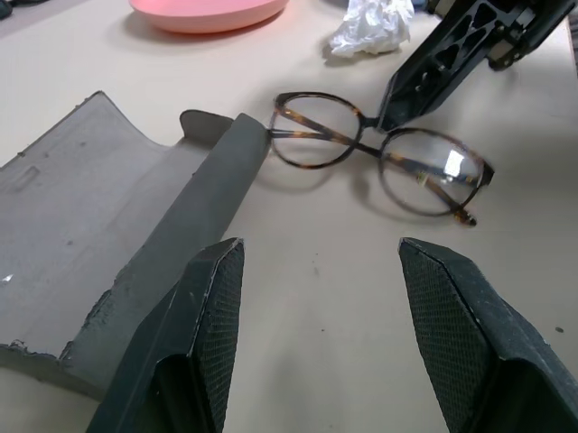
Figure out whether the surface at column 17, row 166 or the surface at column 266, row 14 is nearer the camera. Tell me briefly. Answer: The surface at column 17, row 166, it seems.
Depth check: is the surface at column 340, row 67 in front of the surface at column 290, row 123 from the camera's point of view? Answer: No.
How far away from the viewer does the surface at column 263, row 419 sit? Tell me briefly. Answer: Estimated at 121 mm.
